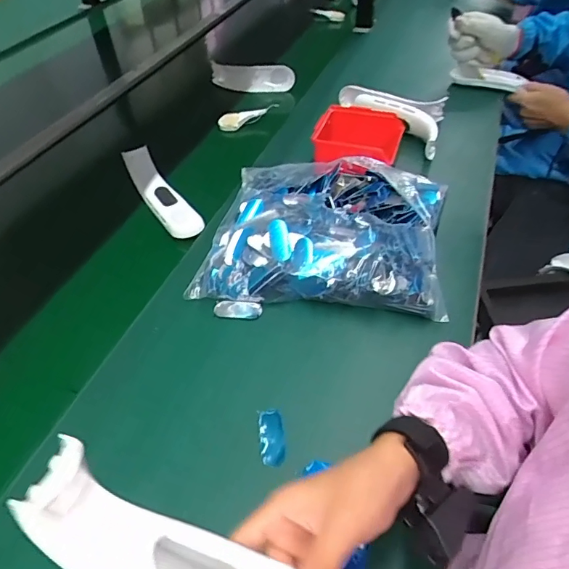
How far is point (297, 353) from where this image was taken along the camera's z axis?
0.578m

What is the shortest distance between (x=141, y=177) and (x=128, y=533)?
59.2cm

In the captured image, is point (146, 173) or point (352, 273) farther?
point (146, 173)

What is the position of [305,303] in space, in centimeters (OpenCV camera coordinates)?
(2.6, 2.4, 57.5)

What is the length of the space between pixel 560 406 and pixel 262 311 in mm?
325

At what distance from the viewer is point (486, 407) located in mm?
371

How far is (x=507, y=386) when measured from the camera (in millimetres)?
387

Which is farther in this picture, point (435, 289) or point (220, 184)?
point (220, 184)

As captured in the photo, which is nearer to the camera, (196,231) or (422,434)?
(422,434)

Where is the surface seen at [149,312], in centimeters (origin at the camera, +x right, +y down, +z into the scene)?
(-16.6, 3.4, 57.3)

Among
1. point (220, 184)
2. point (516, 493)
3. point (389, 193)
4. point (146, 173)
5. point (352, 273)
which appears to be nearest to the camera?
point (516, 493)

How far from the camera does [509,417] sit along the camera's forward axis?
14.51 inches

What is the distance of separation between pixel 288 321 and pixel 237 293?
7.2 cm

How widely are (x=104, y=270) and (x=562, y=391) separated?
23.23 inches

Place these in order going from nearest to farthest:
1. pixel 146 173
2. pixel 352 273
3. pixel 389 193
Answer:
pixel 352 273 → pixel 389 193 → pixel 146 173

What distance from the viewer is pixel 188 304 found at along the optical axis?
1.919 ft

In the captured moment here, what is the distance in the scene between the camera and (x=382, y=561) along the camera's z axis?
37.7 cm

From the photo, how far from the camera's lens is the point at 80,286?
2.255ft

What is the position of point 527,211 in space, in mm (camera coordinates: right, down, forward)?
(523, -157, 1004)

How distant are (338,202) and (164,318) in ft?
1.005

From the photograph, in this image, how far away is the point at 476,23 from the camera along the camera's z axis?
890mm

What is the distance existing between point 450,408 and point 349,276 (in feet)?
0.683

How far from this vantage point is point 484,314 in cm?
71.3
